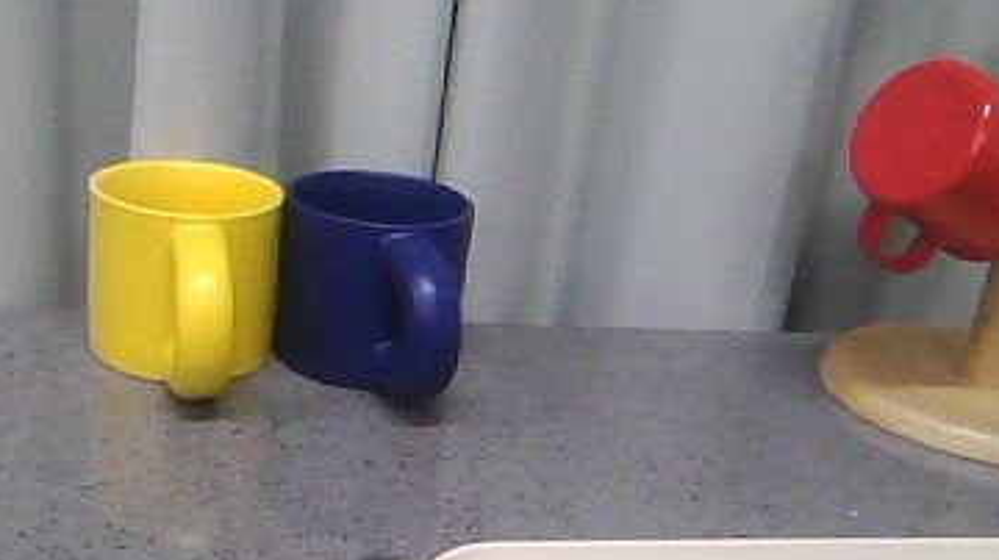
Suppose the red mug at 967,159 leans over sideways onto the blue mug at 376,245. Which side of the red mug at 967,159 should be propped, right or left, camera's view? left
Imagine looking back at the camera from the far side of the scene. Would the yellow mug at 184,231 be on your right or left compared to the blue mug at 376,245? right
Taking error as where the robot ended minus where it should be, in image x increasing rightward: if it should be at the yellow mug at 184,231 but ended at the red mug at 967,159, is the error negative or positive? positive
